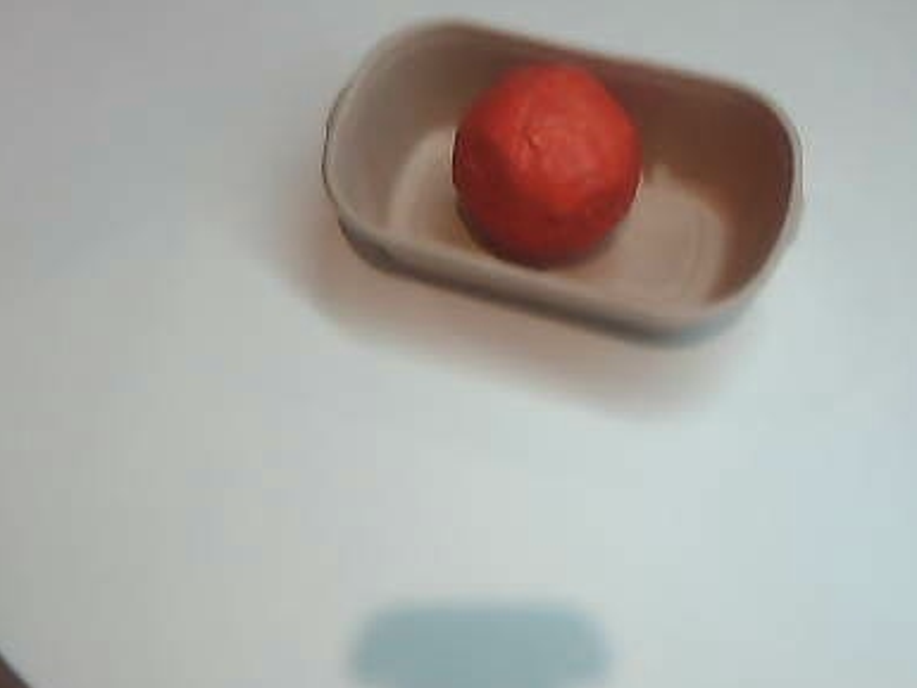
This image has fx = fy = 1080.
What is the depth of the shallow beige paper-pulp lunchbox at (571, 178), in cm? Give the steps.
Physical span ≈ 18.7 cm
Edge pixels: (332, 118), (789, 233)
Span in pixels = √((789 - 332)² + (233 - 118)²) = 471 px
Distance = focal length × physical span / span in pixels = 1080 × 18.7 / 471 = 42.9 cm
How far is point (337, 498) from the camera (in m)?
0.441
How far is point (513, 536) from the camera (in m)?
0.432
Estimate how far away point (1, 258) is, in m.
0.485
